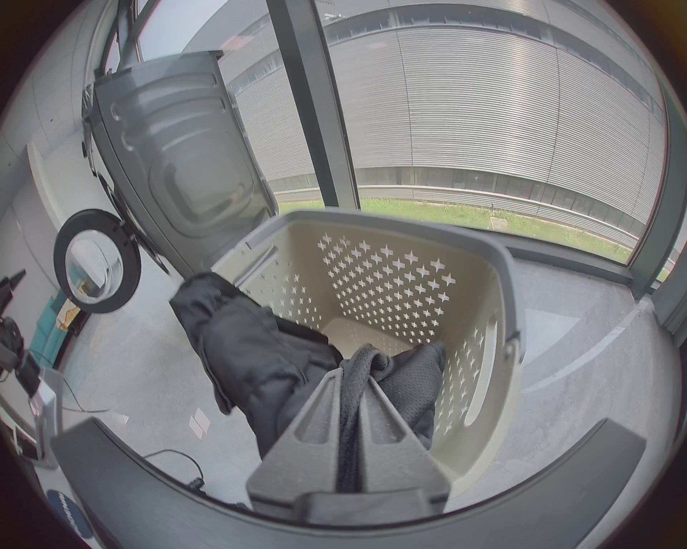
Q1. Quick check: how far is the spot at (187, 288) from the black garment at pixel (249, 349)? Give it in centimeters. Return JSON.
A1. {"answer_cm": 13.7}

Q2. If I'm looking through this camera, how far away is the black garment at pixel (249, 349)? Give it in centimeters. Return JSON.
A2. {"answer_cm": 16.2}

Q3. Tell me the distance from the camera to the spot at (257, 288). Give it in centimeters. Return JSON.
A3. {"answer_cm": 33.0}

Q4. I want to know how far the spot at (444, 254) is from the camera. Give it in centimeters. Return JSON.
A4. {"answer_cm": 22.0}

